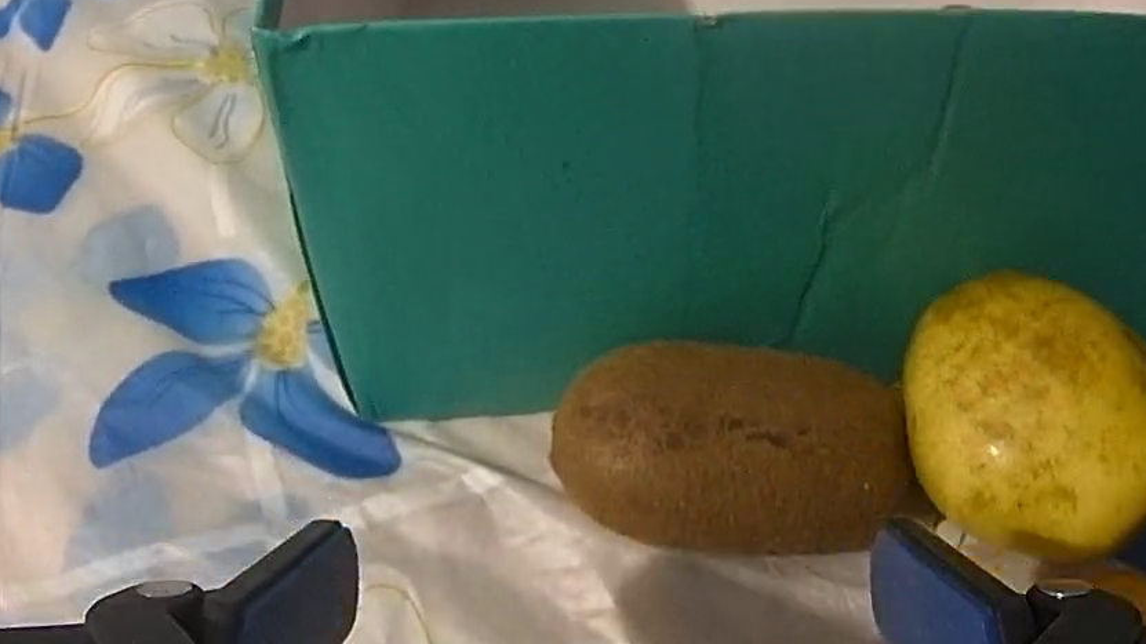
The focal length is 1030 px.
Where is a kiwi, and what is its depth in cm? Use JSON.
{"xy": [679, 443], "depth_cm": 20.0}
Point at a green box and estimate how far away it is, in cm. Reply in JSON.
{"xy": [648, 25], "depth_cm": 16.7}
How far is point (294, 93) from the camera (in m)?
0.173
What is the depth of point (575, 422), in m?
0.209
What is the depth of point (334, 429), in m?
0.237
